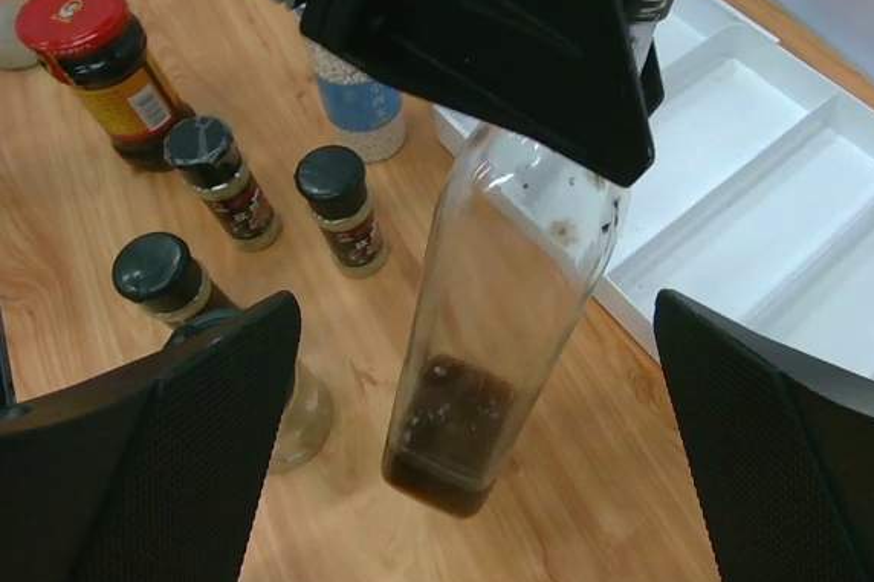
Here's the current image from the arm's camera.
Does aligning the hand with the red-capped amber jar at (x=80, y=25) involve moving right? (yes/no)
no

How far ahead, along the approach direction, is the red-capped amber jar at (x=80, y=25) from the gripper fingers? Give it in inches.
9.9 in

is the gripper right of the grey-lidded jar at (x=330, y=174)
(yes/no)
yes

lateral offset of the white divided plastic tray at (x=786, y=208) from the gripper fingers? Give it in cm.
right: 23.3 cm

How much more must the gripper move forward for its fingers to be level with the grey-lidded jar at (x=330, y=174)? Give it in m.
0.166 m

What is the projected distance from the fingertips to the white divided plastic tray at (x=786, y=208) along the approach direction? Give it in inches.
8.8 in

